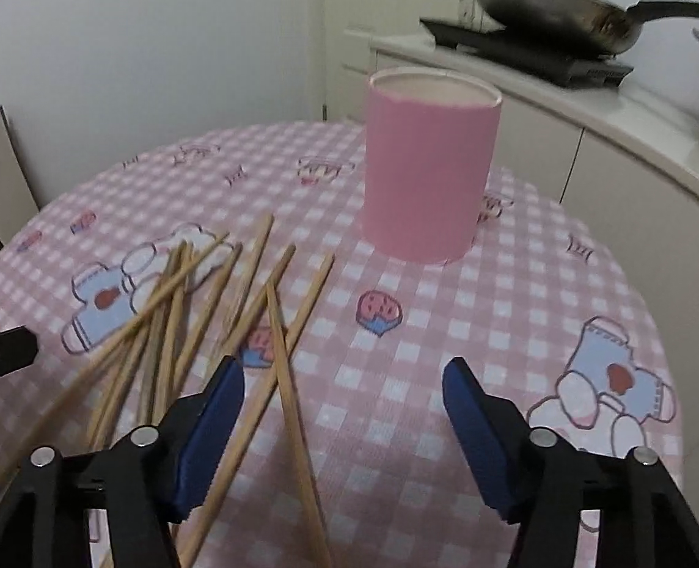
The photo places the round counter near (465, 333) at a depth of 20.2 centimetres.
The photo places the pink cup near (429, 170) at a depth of 19.4 centimetres.
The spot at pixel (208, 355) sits 19.0 centimetres from the camera.
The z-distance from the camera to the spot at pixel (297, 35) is 139.8 centimetres.
